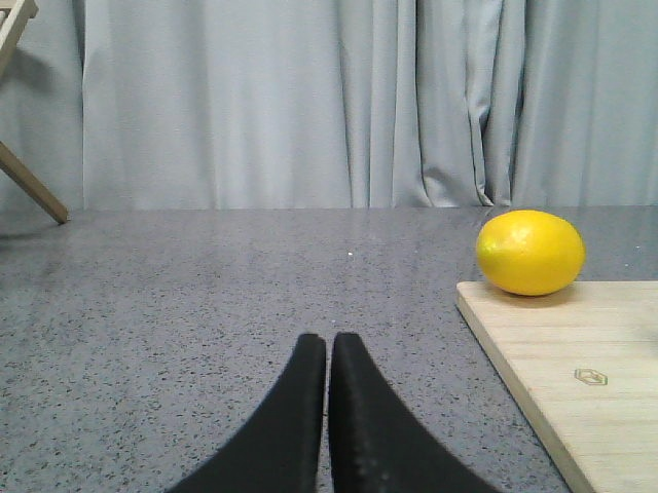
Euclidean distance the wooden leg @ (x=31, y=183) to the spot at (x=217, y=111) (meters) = 0.246
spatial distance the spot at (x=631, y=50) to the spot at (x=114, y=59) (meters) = 0.704
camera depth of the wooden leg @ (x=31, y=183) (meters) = 0.574
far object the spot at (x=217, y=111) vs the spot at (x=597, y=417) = spot at (x=217, y=111)
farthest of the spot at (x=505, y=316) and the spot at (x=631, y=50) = spot at (x=631, y=50)
